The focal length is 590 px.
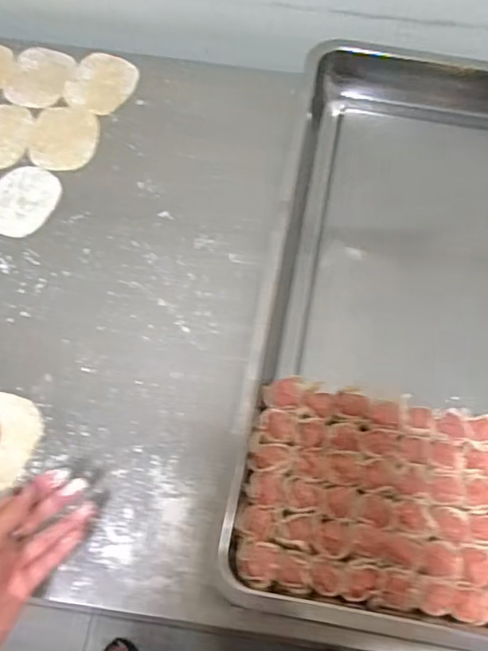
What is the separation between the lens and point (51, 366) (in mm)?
563

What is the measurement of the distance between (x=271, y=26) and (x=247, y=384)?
0.543m

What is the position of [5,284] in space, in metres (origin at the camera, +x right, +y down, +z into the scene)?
(-0.236, -0.040, 0.595)

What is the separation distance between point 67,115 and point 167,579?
0.507 meters

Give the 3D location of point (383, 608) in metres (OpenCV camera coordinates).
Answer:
(0.110, 0.222, 0.448)

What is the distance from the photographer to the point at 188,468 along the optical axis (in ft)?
1.716

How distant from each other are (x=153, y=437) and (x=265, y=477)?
0.113 m

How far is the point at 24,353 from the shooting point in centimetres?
56.9

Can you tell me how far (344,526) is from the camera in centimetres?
47.3

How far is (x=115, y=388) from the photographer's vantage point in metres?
0.553

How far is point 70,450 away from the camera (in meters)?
0.529

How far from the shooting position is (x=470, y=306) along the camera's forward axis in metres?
0.596

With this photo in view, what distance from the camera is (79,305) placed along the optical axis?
1.944 ft

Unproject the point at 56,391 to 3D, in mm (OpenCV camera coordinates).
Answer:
(-176, 62, 552)

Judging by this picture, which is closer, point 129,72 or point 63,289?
point 63,289

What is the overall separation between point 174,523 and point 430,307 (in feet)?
1.071

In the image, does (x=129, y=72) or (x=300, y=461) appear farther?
(x=129, y=72)

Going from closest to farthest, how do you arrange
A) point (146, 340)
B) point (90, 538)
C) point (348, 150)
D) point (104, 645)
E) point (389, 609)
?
point (389, 609), point (90, 538), point (146, 340), point (348, 150), point (104, 645)

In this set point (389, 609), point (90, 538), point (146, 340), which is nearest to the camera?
point (389, 609)

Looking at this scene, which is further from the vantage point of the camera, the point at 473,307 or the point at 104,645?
the point at 104,645

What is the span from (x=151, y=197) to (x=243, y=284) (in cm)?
14.5

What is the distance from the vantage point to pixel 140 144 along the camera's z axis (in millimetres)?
668

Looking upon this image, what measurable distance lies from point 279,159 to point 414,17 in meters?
0.329
